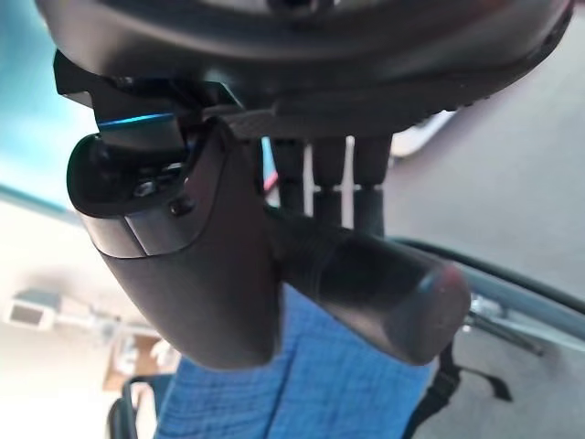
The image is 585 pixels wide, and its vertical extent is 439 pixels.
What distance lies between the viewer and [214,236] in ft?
0.200

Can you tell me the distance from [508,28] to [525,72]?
0.018 metres

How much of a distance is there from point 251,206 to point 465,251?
2.836 feet

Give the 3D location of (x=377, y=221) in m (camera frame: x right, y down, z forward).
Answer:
(0.040, -0.003, 0.129)

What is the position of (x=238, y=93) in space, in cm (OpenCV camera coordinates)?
(-1.1, -2.6, 5.4)

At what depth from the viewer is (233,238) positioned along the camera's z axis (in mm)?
65

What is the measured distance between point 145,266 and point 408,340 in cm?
6.7

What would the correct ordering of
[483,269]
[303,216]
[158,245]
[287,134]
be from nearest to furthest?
1. [158,245]
2. [287,134]
3. [303,216]
4. [483,269]

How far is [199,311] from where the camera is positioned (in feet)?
0.226

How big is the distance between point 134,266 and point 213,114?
0.038 metres

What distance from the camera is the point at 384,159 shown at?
123 millimetres

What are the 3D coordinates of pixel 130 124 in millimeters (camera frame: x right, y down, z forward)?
(-32, -21, 55)

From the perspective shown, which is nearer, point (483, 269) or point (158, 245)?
point (158, 245)

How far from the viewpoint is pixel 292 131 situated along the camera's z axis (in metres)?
0.076

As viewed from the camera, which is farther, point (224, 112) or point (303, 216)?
point (303, 216)

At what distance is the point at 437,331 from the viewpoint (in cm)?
7.5

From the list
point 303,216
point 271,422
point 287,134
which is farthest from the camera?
point 271,422

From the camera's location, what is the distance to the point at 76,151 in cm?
6.4

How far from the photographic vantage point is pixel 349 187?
5.10 inches

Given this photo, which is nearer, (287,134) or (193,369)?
(287,134)

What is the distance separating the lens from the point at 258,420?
172 millimetres

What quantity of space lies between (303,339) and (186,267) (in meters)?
0.145

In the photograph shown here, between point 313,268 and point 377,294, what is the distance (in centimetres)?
2.4
